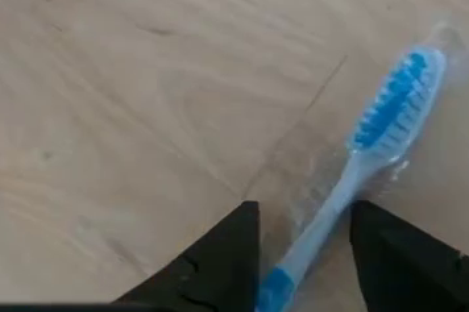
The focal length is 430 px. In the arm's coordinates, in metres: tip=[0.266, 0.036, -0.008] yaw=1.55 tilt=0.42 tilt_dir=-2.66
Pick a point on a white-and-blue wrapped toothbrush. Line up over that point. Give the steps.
White-and-blue wrapped toothbrush: pixel (386, 116)
Where the gripper would land: (305, 215)
Offset right in the picture ~ 0.020 m
Offset up in the picture ~ 0.024 m
Picture right, in the arm's axes = (cos(yaw), sin(yaw)) = (cos(1.55), sin(1.55)) = (0.021, 1.000)
Picture up, in the arm's axes = (-sin(yaw), cos(yaw)) = (-1.000, 0.021)
Move = offset right * picture right + offset up * picture up = 0.020 * (0.021, 1.000) + 0.024 * (-1.000, 0.021) = (-0.024, 0.021) m
Goal = tip + move = (0.266, 0.036) + (-0.024, 0.021) = (0.242, 0.057) m
Length of the move = sqrt((-0.024)**2 + 0.021**2) = 0.032 m
Lined up to begin with (within 0.02 m)? 0.032 >= 0.02, so no
